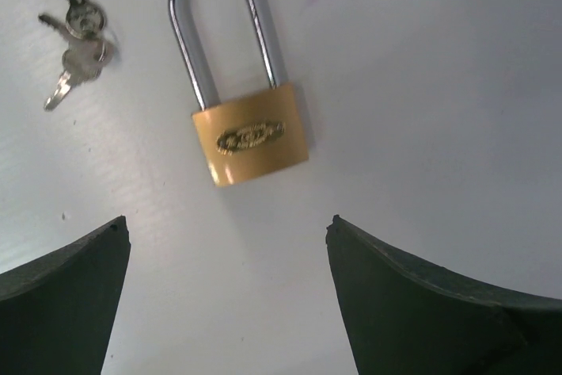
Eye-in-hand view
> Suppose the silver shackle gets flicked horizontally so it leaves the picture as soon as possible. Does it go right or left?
left
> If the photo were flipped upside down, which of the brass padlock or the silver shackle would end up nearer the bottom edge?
the silver shackle
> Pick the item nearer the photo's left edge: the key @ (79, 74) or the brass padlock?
the key
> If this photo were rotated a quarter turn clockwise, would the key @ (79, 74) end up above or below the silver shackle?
above
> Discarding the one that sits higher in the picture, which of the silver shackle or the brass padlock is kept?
the brass padlock
